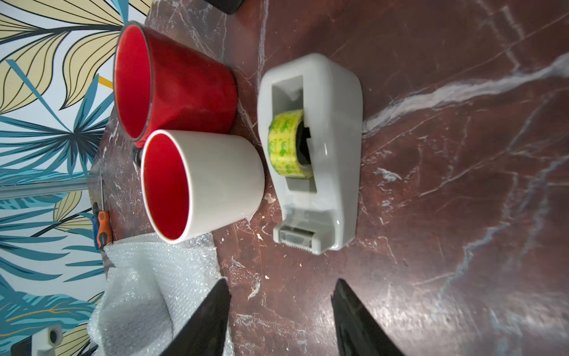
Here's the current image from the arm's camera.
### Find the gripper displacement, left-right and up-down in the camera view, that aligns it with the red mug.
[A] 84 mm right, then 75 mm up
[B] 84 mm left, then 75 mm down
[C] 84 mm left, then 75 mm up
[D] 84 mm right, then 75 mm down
[C] 84 mm left, then 75 mm up

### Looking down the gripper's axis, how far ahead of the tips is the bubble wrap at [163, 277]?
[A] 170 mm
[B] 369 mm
[A] 170 mm

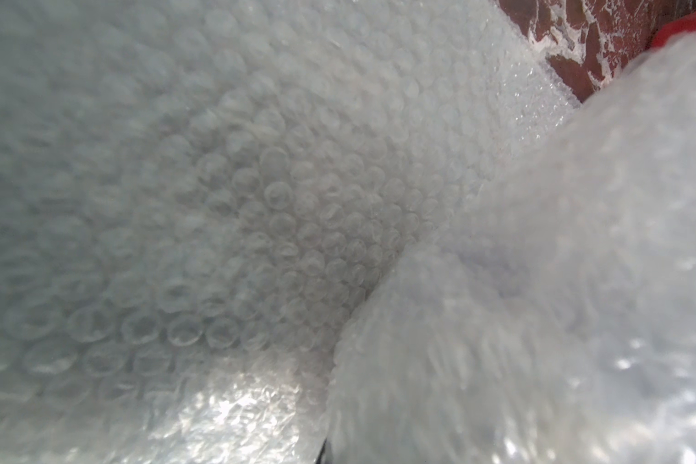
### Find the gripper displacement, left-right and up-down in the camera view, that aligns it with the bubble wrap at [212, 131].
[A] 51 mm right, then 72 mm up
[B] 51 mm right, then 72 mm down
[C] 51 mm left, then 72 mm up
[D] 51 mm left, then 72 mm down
[C] 51 mm left, then 72 mm up

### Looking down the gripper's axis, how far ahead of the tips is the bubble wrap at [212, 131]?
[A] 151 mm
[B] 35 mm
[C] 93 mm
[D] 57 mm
[B] 35 mm

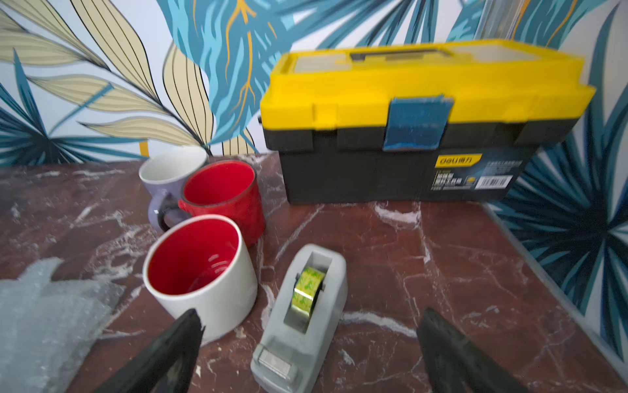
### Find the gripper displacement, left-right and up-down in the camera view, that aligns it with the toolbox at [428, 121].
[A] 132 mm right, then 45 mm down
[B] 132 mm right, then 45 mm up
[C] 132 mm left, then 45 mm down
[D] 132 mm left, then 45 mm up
[B] 132 mm right, then 45 mm up

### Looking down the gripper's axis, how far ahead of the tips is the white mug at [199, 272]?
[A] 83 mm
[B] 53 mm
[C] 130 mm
[C] 130 mm

